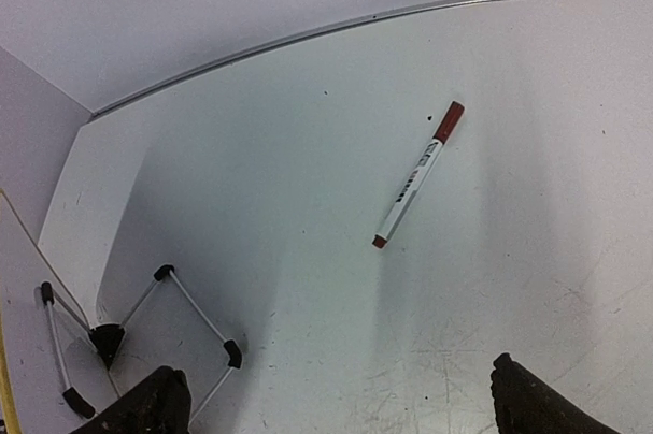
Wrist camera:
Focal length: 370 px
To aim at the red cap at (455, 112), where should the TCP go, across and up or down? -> Right 3.9 inches; up 1.0 inches.
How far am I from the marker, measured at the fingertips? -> 8.7 inches.
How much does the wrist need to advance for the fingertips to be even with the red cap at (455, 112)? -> 9.4 inches.
